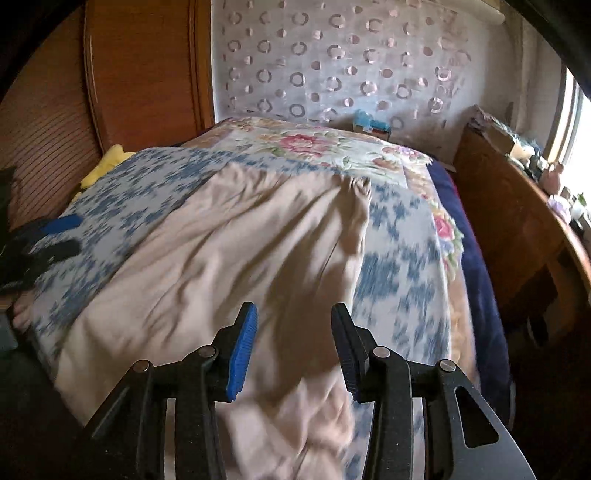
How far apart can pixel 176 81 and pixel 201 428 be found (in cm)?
142.8

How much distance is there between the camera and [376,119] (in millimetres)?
1642

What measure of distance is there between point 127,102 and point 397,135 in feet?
6.42

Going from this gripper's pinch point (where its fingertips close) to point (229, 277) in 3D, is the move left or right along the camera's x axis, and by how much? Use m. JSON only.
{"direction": "left", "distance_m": 0.051}

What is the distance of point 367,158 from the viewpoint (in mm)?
965

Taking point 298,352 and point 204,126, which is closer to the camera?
point 298,352

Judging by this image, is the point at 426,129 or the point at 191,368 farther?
the point at 426,129

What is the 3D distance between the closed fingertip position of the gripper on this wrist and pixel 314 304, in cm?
3.3

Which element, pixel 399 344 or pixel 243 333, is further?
pixel 399 344

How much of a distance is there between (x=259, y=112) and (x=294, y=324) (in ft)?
7.36

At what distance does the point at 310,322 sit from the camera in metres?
0.15

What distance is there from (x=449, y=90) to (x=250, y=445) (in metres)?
2.23

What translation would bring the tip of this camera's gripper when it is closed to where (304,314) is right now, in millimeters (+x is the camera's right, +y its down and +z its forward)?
(6, 6, 26)

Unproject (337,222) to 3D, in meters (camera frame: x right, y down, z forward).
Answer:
(0.043, -0.030, 0.224)

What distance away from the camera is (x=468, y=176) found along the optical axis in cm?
135.0

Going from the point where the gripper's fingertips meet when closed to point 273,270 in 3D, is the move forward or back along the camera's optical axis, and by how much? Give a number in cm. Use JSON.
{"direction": "forward", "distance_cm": 5.3}

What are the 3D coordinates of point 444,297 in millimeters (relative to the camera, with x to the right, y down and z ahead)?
(138, 42, 176)

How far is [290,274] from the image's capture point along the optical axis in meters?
0.18

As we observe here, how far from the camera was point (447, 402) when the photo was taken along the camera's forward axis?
0.05 m

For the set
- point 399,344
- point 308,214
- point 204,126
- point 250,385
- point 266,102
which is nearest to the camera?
point 250,385

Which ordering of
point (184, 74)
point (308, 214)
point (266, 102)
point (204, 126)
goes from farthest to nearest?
point (266, 102)
point (204, 126)
point (184, 74)
point (308, 214)

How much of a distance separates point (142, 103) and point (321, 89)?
1.47 m

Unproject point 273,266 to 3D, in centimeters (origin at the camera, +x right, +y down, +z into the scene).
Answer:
(-1.7, 1.1, 18.4)

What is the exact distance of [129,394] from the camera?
5.0 cm

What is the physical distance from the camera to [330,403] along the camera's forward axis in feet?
0.37

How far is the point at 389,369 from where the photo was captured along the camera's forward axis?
66mm

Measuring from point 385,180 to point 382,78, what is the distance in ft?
4.37
